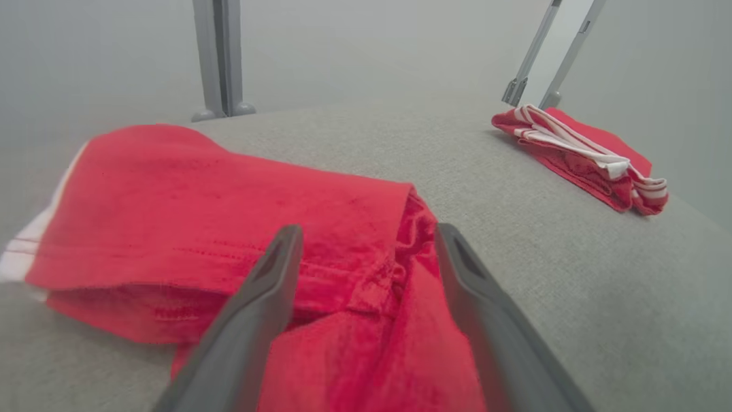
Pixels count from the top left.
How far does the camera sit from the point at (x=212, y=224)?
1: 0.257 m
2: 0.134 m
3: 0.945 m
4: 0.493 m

2

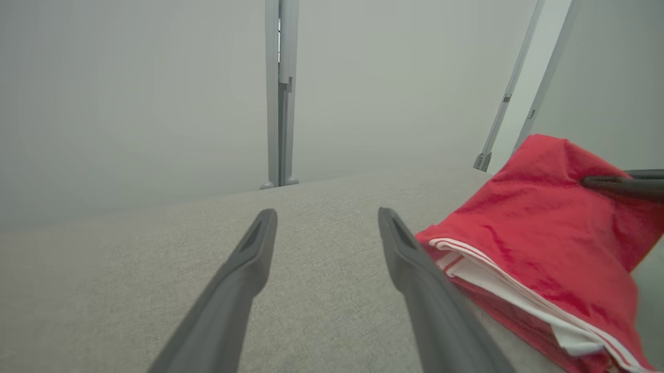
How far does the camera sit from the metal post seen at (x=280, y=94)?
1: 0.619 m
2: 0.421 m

1

